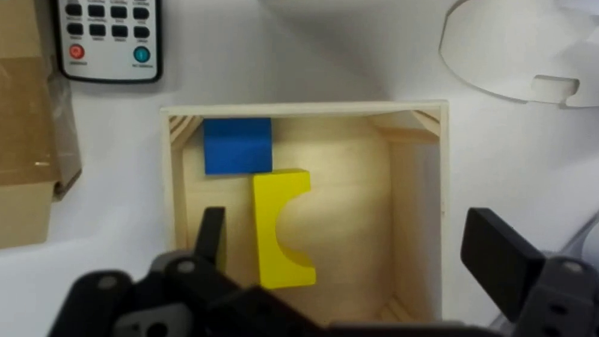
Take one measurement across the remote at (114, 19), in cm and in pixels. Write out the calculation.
Actual span ≈ 4.7 cm
Edge pixels: (56, 19), (157, 19)
Span in pixels = 157 - 56 = 101 px
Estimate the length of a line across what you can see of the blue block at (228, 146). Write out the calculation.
Actual span ≈ 3.6 cm
Edge pixels: (203, 147), (272, 145)
Span in pixels = √((272 - 203)² + (147 - 145)²) = 69 px
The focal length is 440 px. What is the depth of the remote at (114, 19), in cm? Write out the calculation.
Distance from the camera = focal length · actual span / span in pixels = 440 · 4.7 / 101 = 20.5 cm
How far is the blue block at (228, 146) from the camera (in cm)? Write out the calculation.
Distance from the camera = focal length · actual span / span in pixels = 440 · 3.6 / 69 = 23.0 cm
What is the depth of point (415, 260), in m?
0.24
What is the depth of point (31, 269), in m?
0.26
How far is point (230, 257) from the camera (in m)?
0.26
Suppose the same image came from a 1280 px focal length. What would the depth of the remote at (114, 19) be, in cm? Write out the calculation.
Distance from the camera = focal length · actual span / span in pixels = 1280 · 4.7 / 101 = 59.6 cm
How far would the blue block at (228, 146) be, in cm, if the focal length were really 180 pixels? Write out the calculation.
Distance from the camera = focal length · actual span / span in pixels = 180 · 3.6 / 69 = 9.4 cm
